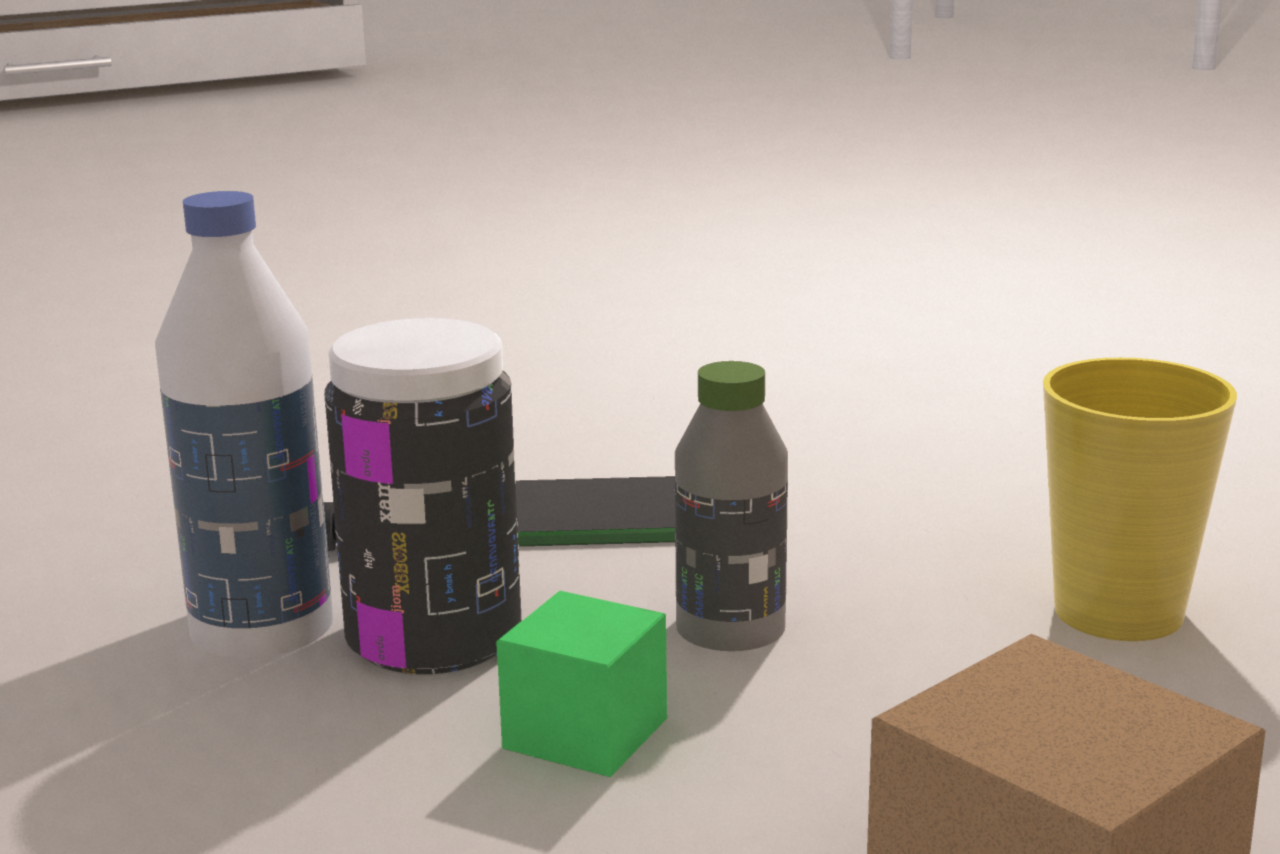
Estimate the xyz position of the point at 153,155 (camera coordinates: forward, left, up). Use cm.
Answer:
(182.7, 50.1, 27.9)

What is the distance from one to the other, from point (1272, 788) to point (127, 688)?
0.483 meters

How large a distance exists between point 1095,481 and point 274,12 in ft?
5.223

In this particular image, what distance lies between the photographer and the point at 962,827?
57.0 cm

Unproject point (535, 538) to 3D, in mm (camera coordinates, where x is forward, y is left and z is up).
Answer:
(914, 54, -57)

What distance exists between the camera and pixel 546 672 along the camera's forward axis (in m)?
0.706

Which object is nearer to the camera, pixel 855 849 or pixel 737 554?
pixel 855 849

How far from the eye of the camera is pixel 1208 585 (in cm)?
86.2

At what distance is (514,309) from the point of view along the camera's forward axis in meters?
1.305

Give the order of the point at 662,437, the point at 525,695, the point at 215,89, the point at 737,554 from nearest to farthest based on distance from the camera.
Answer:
the point at 525,695
the point at 737,554
the point at 662,437
the point at 215,89

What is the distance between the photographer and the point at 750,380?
775 mm

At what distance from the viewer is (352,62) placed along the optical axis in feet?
7.233

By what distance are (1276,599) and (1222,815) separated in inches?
11.85

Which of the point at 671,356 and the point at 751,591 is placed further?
the point at 671,356

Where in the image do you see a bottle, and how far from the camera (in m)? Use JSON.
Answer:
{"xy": [731, 514], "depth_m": 0.783}

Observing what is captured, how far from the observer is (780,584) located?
0.809 m

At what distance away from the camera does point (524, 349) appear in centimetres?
121.8

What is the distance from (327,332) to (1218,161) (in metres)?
0.930
